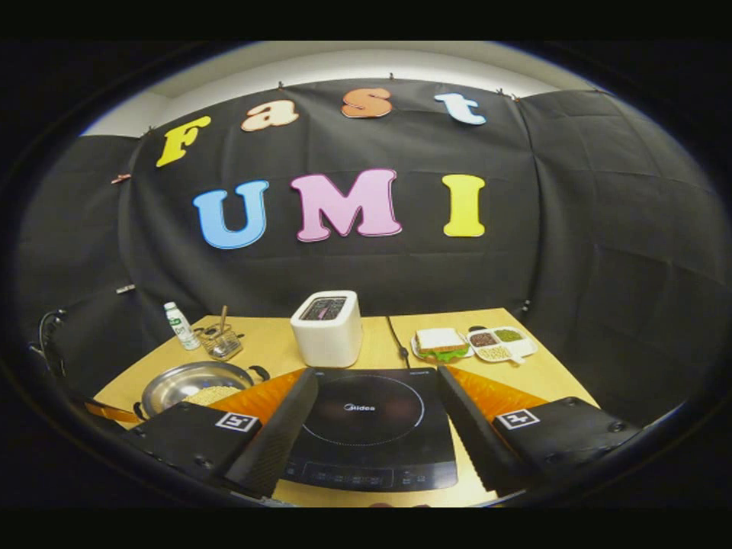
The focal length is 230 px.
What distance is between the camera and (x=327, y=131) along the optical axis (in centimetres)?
69.9

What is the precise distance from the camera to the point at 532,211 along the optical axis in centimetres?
74.5

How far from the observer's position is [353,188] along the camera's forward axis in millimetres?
760

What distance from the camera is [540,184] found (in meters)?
0.68

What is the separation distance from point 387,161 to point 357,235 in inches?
13.24

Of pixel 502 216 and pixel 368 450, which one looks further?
pixel 502 216

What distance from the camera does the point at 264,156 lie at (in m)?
0.75

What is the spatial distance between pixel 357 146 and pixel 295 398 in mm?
869

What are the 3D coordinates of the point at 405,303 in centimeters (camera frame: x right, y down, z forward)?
(14.9, 12.2, 86.5)

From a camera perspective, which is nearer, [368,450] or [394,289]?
[368,450]

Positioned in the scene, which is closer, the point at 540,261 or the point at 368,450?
the point at 368,450

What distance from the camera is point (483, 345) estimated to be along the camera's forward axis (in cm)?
50.5

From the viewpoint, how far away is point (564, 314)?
0.65 meters

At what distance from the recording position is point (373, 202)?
30.35 inches

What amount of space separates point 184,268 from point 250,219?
0.44 meters

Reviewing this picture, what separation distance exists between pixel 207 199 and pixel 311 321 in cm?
81.1

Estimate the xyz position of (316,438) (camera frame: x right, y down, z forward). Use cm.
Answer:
(-7.6, 26.4, 24.0)

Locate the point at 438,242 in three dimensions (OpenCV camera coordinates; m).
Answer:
(0.260, -0.136, 0.800)

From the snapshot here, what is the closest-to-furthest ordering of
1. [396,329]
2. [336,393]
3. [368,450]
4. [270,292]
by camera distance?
[368,450] → [336,393] → [396,329] → [270,292]

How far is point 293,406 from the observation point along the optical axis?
92mm

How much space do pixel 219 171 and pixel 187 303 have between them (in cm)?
74.2

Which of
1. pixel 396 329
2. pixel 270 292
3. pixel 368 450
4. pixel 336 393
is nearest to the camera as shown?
pixel 368 450

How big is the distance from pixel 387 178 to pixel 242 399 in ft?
2.66
